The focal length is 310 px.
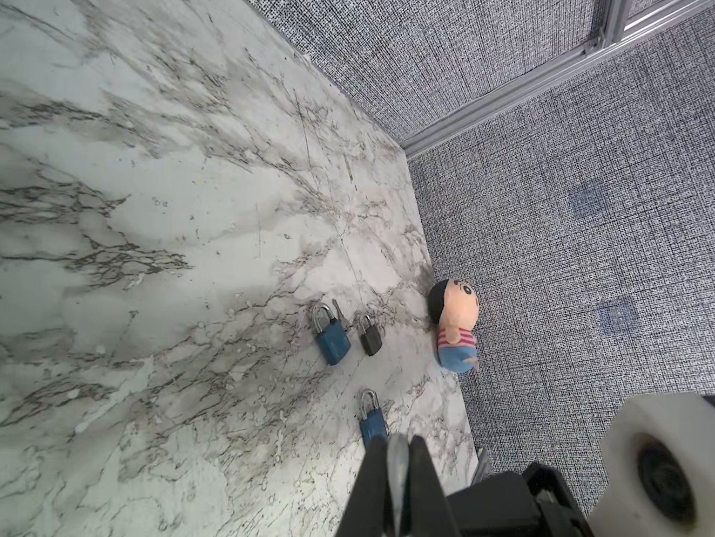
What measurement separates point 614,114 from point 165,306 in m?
0.82

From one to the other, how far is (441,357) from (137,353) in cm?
49.6

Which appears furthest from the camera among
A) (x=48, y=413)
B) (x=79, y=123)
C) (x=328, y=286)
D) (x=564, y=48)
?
(x=564, y=48)

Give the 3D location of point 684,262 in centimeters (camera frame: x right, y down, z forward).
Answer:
(61.5, -1.2, 51.6)

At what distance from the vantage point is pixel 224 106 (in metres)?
0.33

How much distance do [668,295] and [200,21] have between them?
2.680 ft

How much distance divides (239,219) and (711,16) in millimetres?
892

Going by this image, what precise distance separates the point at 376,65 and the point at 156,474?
0.62 m

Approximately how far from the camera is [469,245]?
74.0cm

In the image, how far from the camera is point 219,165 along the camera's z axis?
0.30 meters

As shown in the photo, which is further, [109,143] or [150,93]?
[150,93]

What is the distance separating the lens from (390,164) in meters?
0.67

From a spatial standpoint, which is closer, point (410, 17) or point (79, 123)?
point (79, 123)

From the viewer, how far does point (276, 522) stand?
25.0 centimetres

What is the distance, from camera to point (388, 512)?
0.07m

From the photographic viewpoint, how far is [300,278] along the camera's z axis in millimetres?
349

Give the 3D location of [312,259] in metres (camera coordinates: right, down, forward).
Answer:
(-0.050, -0.009, 0.375)

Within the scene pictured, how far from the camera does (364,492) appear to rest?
2.74 inches

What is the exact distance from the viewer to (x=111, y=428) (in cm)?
19.2

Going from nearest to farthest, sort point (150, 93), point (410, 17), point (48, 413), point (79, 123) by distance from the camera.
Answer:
1. point (48, 413)
2. point (79, 123)
3. point (150, 93)
4. point (410, 17)

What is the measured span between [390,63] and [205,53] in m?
0.37

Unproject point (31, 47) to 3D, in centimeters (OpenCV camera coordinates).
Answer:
(-19.4, -12.4, 21.7)

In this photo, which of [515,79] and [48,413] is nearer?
[48,413]
